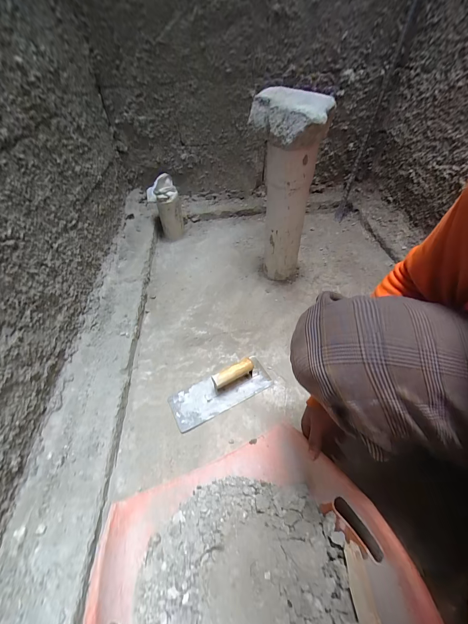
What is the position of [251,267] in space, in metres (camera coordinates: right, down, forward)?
(0.064, -0.168, 1.020)

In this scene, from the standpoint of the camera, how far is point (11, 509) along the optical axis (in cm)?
45.0

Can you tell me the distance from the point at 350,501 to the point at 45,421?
0.598 meters

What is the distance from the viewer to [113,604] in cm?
38.9

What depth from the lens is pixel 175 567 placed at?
1.383 feet

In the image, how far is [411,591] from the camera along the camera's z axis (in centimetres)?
33.6

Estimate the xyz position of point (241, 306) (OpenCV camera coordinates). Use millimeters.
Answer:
(24, -18, 873)

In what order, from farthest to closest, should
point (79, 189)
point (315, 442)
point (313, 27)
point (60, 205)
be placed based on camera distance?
point (313, 27), point (79, 189), point (60, 205), point (315, 442)

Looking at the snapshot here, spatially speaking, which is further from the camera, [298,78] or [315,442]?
[298,78]

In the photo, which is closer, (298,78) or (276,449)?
(276,449)

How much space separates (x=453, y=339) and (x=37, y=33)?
3.299 feet

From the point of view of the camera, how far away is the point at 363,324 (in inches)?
9.88

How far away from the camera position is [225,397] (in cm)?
65.7

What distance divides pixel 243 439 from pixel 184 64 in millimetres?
1292

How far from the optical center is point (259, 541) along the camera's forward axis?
41.8 centimetres

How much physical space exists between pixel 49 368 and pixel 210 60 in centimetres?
120.3

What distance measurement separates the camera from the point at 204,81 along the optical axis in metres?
1.051

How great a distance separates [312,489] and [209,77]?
1.376 m

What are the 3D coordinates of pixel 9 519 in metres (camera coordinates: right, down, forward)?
(-0.368, 0.340, 0.441)

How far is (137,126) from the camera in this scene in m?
1.085

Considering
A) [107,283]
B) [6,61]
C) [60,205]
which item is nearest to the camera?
[6,61]

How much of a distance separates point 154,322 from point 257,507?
0.563m

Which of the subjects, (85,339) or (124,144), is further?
(124,144)
